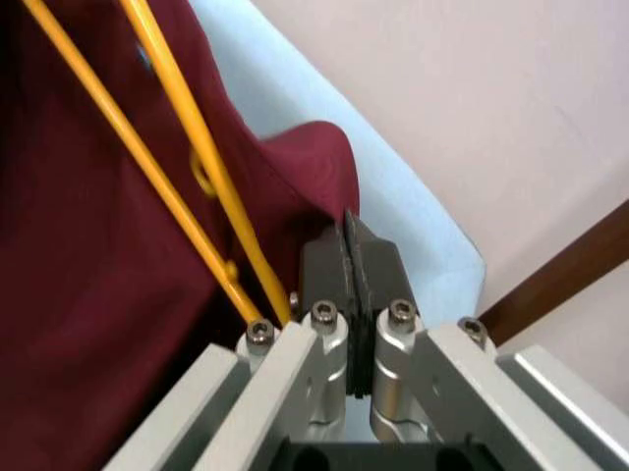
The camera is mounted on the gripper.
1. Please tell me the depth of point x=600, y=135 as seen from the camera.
481 millimetres
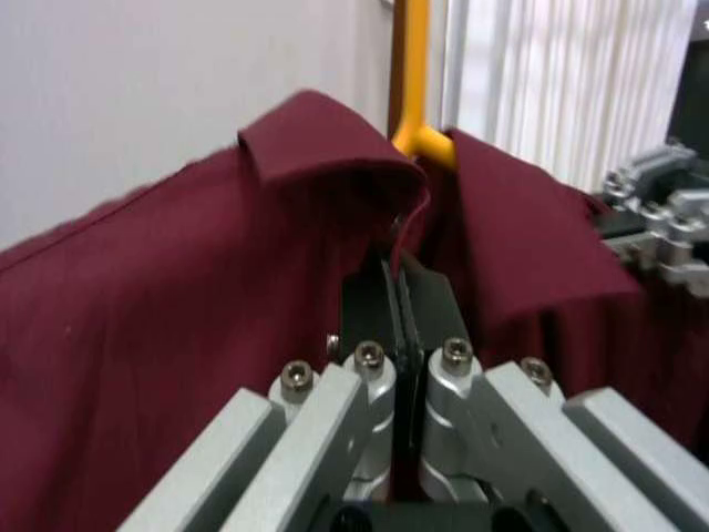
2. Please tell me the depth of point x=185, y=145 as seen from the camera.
541 millimetres
